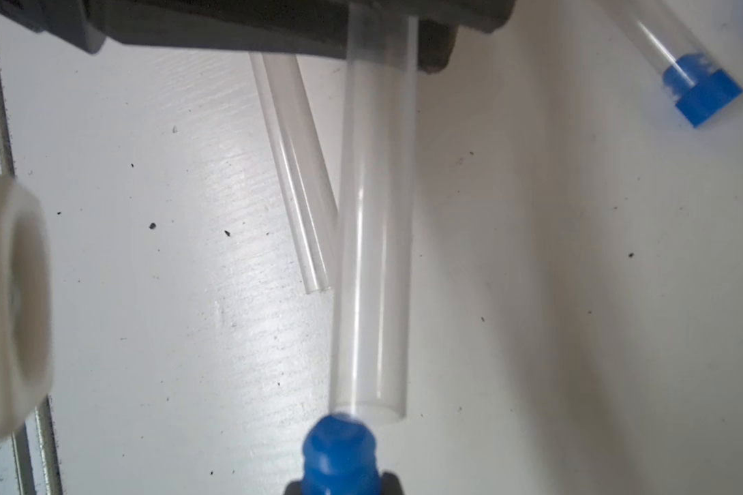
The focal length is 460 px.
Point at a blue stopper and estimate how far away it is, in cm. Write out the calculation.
Position in the image: (339, 484)
Edge pixels: (301, 490), (379, 490)
Size in the image = 379 - 301 = 78 px
Physical size ≈ 1.4 cm
Distance = focal length * physical size / size in the image = 460 * 1.4 / 78 = 8.3 cm
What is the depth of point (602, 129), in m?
0.17
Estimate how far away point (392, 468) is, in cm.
18.1
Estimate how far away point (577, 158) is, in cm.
16.9
